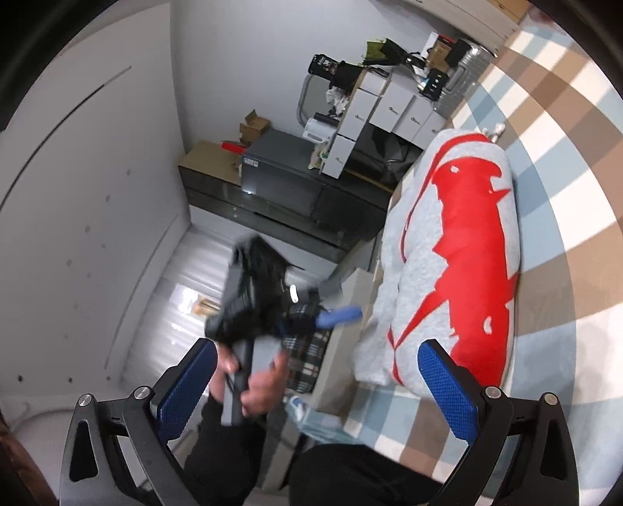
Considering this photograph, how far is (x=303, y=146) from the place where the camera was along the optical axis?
1.994 m

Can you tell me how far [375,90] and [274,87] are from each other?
101.4 centimetres

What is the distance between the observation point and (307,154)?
196.8cm

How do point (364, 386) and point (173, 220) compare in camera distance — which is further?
point (173, 220)

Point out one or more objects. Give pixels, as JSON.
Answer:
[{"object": "brown-and-blue checked tablecloth", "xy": [576, 218]}, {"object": "checked cloth", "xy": [553, 164]}]

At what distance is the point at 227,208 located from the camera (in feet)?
8.962

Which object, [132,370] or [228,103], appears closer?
[228,103]

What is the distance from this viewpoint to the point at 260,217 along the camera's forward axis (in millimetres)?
2731

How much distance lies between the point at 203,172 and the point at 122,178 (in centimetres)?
92.2

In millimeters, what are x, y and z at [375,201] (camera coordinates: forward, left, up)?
(1928, -473, 570)

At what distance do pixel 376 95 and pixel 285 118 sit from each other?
106.9 cm

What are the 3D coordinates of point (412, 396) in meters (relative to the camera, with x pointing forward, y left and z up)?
(0.250, -0.114, -0.156)

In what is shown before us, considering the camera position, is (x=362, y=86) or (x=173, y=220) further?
(x=173, y=220)

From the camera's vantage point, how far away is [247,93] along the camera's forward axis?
5.579 feet

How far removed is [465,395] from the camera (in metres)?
0.066

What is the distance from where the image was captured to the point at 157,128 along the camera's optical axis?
1.759 m

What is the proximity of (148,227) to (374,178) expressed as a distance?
8.492ft

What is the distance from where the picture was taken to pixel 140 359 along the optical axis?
101.26 inches
